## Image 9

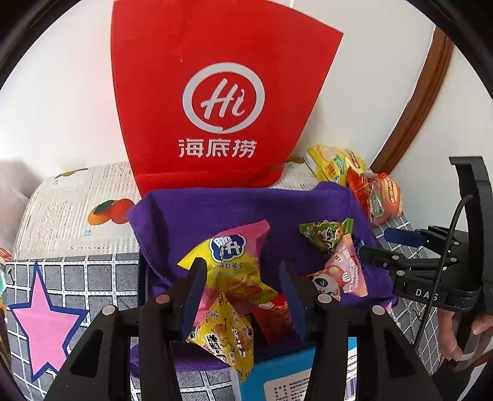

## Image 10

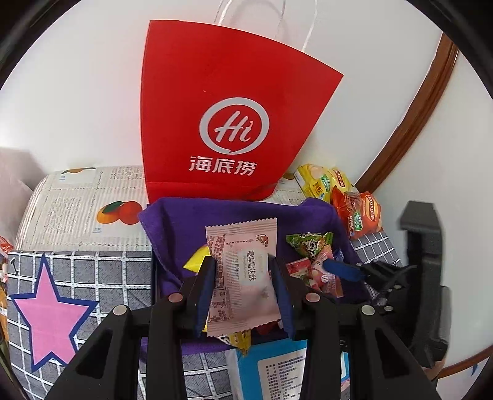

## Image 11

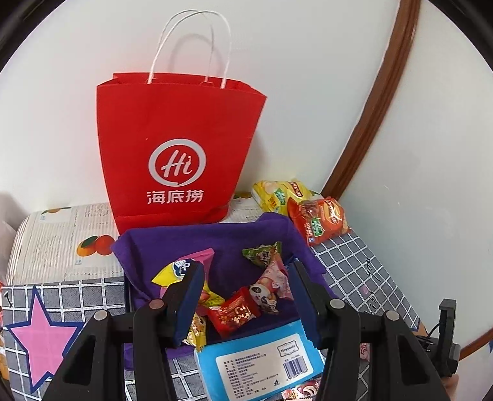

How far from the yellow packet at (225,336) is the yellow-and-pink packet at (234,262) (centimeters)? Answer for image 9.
~6 cm
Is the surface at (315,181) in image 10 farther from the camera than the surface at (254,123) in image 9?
yep
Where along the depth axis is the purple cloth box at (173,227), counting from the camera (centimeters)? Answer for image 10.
~26 cm
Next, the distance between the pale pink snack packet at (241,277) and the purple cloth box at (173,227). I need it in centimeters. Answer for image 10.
~18 cm
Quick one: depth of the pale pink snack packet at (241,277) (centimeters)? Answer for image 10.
~12 cm
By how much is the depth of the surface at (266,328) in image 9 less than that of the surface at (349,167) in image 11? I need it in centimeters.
48 cm
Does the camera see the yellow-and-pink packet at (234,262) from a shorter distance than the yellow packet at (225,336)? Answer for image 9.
nope
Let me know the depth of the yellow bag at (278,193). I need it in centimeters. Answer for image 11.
~47 cm
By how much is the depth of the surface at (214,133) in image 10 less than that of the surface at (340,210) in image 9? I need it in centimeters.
8 cm
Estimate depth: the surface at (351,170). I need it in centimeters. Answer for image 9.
~32 cm
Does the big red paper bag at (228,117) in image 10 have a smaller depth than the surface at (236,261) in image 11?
yep
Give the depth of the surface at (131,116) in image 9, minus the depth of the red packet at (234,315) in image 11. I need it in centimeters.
-9 cm
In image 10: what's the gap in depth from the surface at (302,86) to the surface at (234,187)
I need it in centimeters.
~13 cm
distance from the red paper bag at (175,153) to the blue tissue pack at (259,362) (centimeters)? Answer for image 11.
~29 cm
